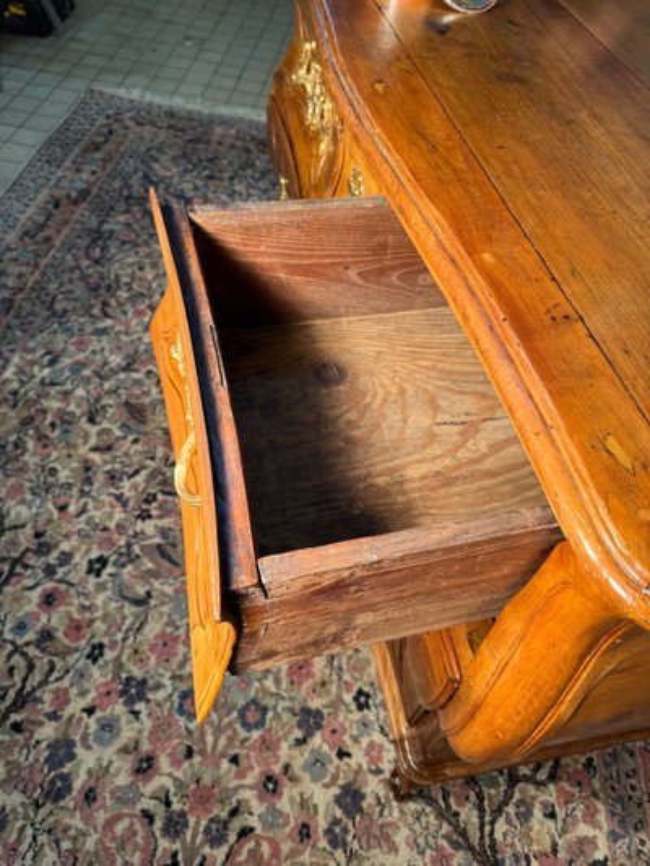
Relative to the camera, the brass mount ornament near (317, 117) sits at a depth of 1.16m.
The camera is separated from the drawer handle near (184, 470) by 0.76m.
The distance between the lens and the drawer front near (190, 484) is 0.76m.
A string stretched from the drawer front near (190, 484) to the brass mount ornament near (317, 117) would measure 0.60m.
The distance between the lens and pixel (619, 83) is 0.91m.
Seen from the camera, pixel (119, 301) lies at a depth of 1.48m.
